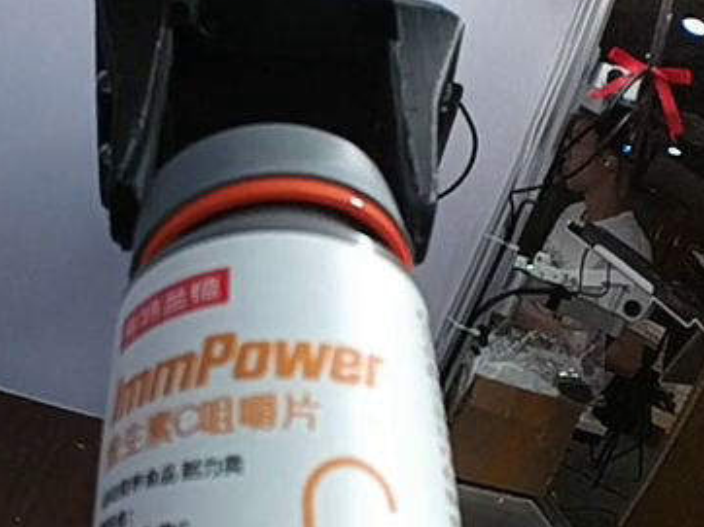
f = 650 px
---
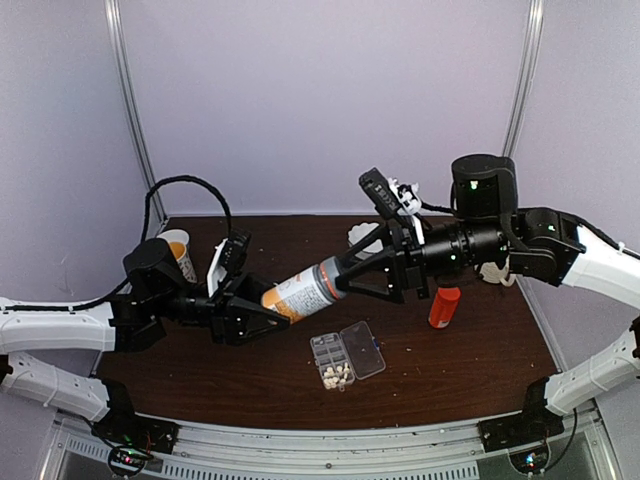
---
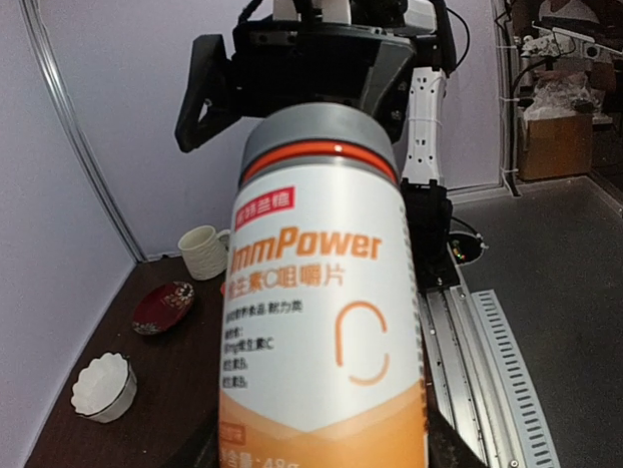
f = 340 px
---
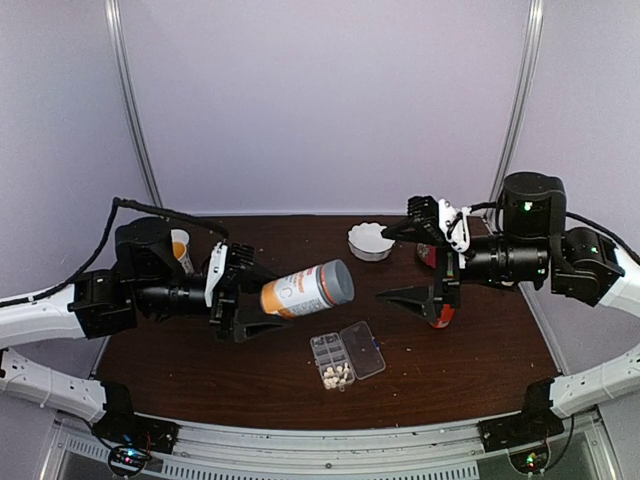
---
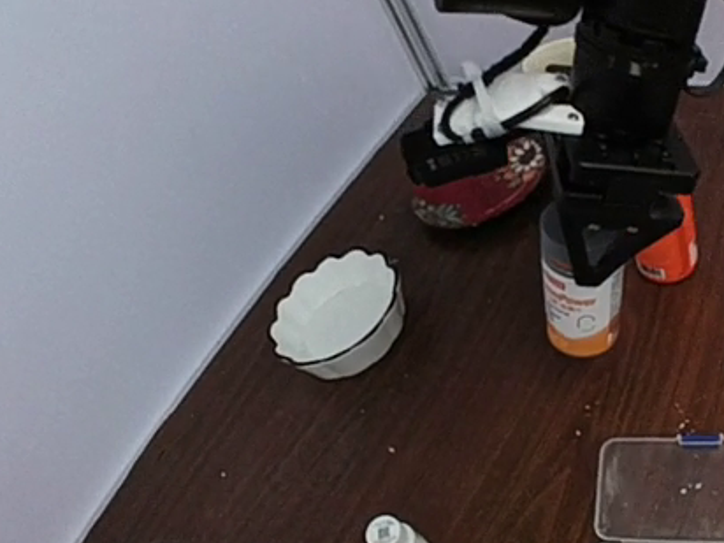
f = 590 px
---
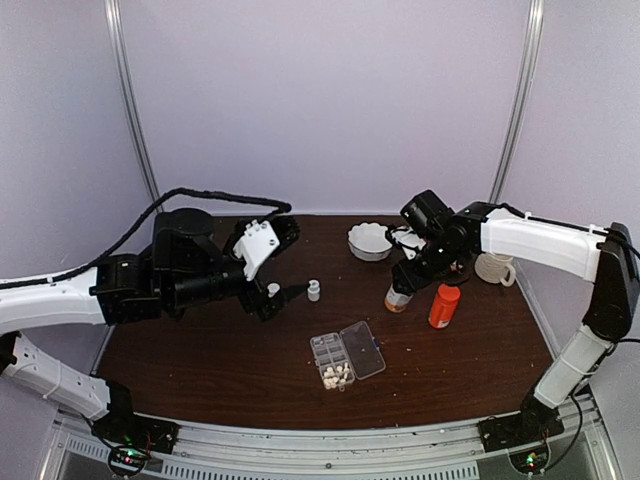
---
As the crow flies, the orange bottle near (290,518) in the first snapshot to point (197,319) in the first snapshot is 2.6 cm.
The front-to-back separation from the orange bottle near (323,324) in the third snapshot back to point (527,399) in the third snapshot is 25.7 cm.
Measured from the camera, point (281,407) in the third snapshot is 5.6 cm away.
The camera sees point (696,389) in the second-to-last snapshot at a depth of 36.5 cm.
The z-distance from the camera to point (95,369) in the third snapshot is 50.3 cm.
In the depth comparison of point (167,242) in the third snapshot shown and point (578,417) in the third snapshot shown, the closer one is point (578,417) in the third snapshot shown.
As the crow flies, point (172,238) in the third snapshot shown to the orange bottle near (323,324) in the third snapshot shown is 91.2 cm.
